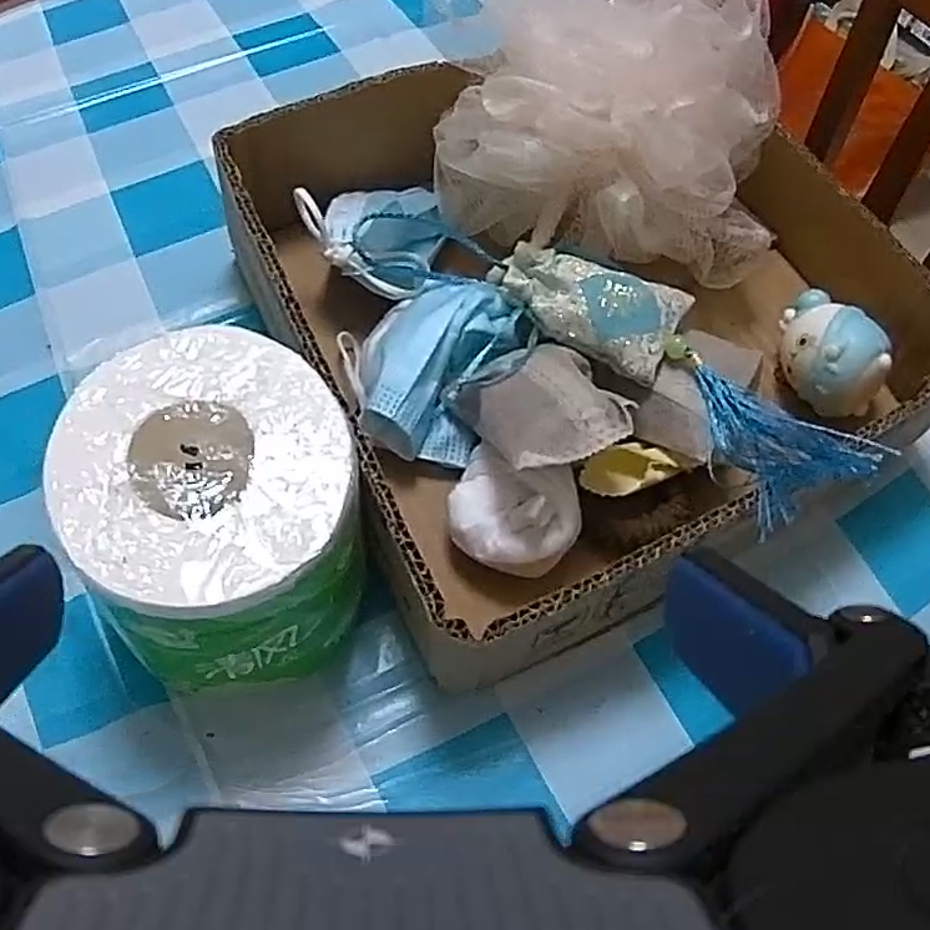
Question: To reach the toilet roll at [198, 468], does the blue tassel need to go left or right, judging by the image?
Answer: Left

Question: Based on the image, is the toilet roll less than 2 inches across? Write 1 for yes and 0 for no.
Answer: 0

